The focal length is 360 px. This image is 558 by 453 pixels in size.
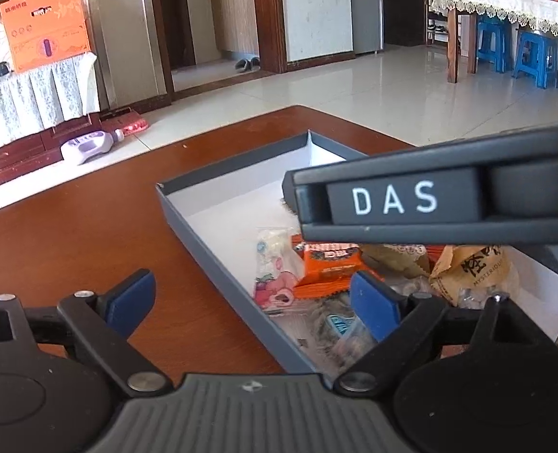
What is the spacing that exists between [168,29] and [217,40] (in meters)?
0.567

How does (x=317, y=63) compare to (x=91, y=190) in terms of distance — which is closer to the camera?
(x=91, y=190)

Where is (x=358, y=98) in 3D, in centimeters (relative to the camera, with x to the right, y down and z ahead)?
(51.8, -80.1, 214.2)

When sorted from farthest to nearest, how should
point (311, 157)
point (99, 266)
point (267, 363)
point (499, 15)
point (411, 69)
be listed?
point (411, 69)
point (499, 15)
point (311, 157)
point (99, 266)
point (267, 363)

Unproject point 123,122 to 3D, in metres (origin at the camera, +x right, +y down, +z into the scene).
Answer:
(-0.922, -0.606, 1.921)

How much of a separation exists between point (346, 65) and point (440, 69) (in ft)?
2.945

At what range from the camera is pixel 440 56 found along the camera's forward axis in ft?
11.018

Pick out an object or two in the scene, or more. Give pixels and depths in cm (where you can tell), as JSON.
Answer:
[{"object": "pink-and-white packet", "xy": [274, 279]}, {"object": "grey box", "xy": [207, 248]}, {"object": "brown table", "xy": [63, 226], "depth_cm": 33.9}, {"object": "orange packet", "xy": [329, 262]}, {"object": "tan bag", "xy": [475, 274]}]

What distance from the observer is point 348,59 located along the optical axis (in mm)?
3139

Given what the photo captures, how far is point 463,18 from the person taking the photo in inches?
98.89

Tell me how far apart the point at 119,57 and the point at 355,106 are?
1534 millimetres

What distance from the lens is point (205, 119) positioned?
200.1cm

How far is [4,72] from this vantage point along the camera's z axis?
1.493 m

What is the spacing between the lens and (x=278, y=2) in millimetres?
2441

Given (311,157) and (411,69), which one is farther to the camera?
(411,69)

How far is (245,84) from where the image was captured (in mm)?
2605

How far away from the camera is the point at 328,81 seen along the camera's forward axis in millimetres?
2524

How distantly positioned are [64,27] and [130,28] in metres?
0.641
